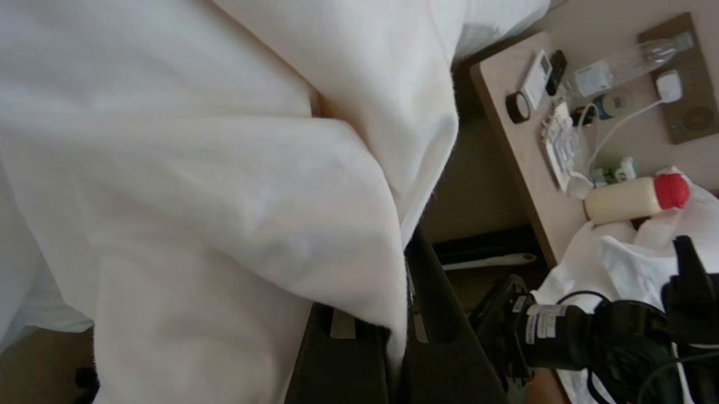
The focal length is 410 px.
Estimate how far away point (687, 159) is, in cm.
88.9
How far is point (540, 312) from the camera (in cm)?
54.9
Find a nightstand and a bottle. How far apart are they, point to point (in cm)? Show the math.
Nightstand: pixel (521, 159), depth ≈ 70.4 cm
Bottle: pixel (633, 197), depth ≈ 81.3 cm
Difference across the image ≈ 27.9 cm
Depth difference = 81.3 − 70.4 = 10.9 cm
Distance = √(difference across the image² + depth difference²) = √(27.9² + 10.9²) = 30.0 cm
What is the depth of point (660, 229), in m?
0.752
